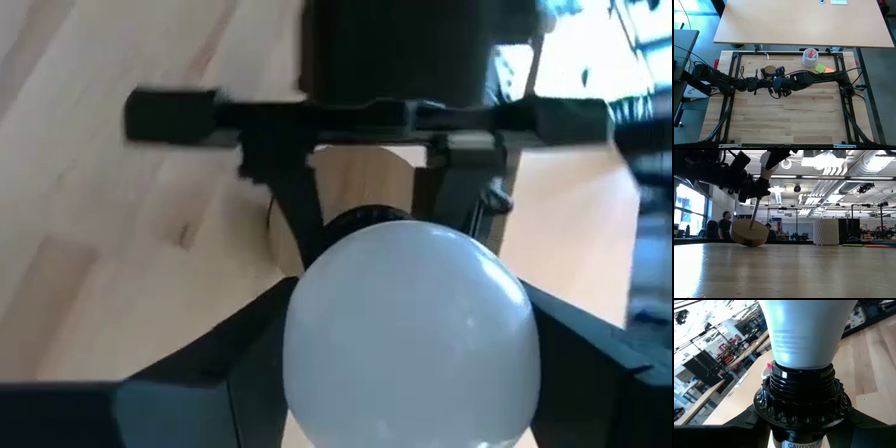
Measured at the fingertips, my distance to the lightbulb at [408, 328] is 3.4 centimetres.
